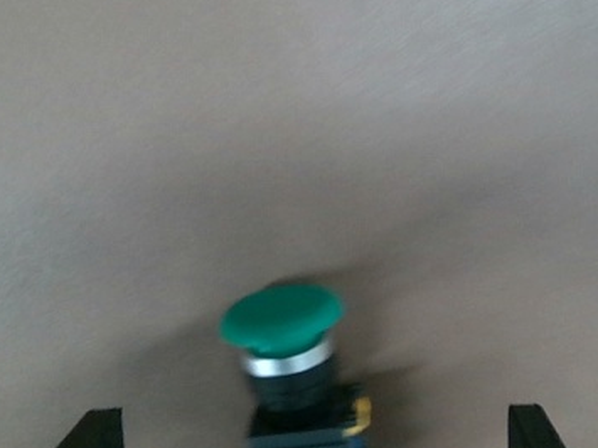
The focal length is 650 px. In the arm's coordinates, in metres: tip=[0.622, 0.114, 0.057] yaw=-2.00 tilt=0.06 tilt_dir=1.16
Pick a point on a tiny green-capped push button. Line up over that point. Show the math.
Tiny green-capped push button: at (278, 320)
Going straight down, the gripper lands at: (334, 345)
Error right in the image ≈ -0.018 m
Error up in the image ≈ 0.010 m
Image right, in the arm's axes = (cos(yaw), sin(yaw)) = (cos(-2.00), sin(-2.00)) = (-0.416, -0.909)
Image up, in the arm's axes = (-sin(yaw), cos(yaw)) = (0.909, -0.416)
Move = error right × image right + error up × image up = -0.018 × (-0.416, -0.909) + 0.010 × (0.909, -0.416) = (0.017, 0.012) m
Target = tip + move = (0.622, 0.114) + (0.017, 0.012) = (0.639, 0.126) m
Distance to move = √(0.017² + 0.012²) = 0.021 m
Lined up already (within 0.02 m)? 0.021 ≥ 0.02, so no
